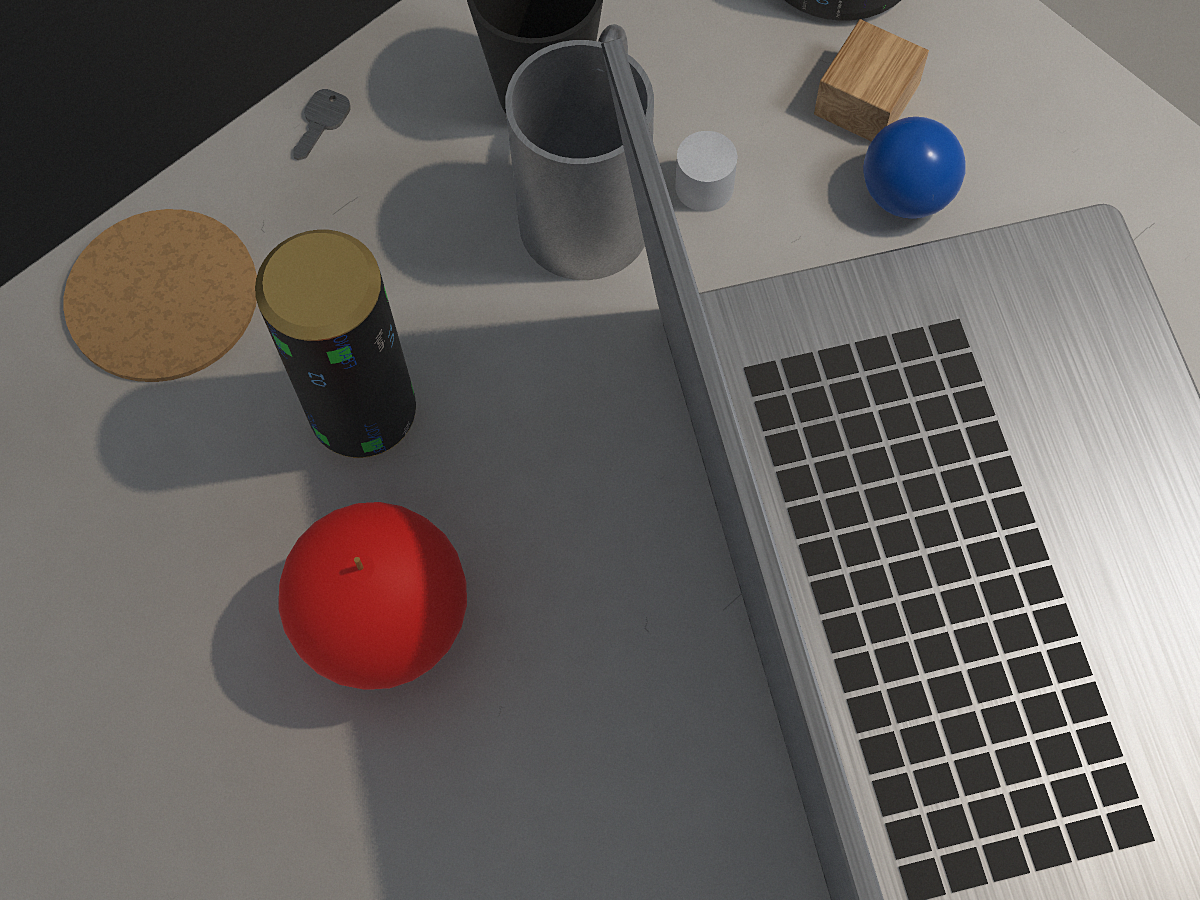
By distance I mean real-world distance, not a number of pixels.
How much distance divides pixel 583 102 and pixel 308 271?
0.19m

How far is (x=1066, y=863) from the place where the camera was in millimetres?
697

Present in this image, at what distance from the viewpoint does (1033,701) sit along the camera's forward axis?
28.53 inches

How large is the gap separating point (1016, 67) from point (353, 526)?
447 mm

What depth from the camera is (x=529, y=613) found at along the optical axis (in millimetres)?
758

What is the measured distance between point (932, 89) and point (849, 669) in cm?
33.2

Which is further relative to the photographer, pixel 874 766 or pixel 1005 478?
pixel 1005 478

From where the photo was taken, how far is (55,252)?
2.749 feet

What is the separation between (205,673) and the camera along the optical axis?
2.455 feet

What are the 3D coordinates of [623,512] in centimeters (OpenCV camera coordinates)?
(1.1, 3.0, 77.7)

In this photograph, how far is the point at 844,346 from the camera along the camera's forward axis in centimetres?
79.6

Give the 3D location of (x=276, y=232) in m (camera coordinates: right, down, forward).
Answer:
(-0.169, -0.113, 0.841)

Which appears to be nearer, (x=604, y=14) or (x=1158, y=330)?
(x=1158, y=330)

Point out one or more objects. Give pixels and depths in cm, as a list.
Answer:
- ball [914, 167]: 79.7 cm
- laptop [959, 546]: 75.4 cm

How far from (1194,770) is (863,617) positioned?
0.519ft

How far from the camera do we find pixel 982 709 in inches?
28.49

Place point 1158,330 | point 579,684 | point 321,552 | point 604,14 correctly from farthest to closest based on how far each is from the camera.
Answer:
point 604,14
point 1158,330
point 579,684
point 321,552

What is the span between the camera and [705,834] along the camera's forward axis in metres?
0.72
